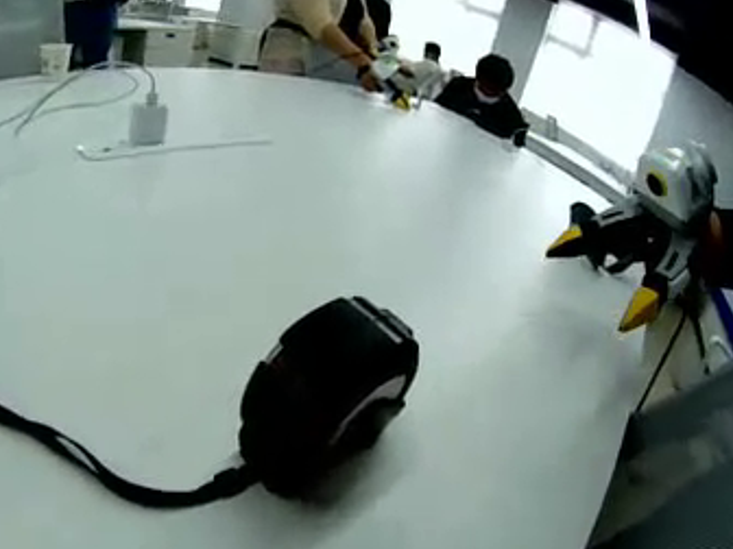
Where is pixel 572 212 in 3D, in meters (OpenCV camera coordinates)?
(0.370, -0.122, 0.766)

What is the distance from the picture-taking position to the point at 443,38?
524.6 centimetres

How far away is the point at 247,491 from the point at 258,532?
23 millimetres

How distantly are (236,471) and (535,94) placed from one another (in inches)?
215.59

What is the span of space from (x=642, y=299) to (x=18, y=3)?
4.340 ft

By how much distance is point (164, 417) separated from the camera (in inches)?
8.47

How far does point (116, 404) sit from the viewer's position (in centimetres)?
20.9

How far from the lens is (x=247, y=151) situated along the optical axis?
2.025ft

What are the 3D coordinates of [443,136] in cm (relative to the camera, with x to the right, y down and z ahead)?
(23.2, -39.5, 127.4)

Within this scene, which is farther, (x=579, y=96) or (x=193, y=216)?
(x=579, y=96)

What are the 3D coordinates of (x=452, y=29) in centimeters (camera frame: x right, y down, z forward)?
(121.6, -305.2, 514.0)

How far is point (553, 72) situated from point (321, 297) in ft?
17.436

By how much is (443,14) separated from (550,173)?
4573 mm

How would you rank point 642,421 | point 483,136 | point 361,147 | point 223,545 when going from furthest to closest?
point 483,136
point 361,147
point 642,421
point 223,545

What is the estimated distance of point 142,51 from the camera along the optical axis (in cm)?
287.8

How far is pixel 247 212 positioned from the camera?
44.8cm

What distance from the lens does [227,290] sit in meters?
0.330

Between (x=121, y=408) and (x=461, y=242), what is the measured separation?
461mm

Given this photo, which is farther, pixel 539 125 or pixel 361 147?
pixel 539 125

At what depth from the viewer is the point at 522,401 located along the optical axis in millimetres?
347

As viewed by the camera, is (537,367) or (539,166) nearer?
(537,367)

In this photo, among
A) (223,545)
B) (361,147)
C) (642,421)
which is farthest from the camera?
(361,147)

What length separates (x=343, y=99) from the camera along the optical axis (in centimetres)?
126.8
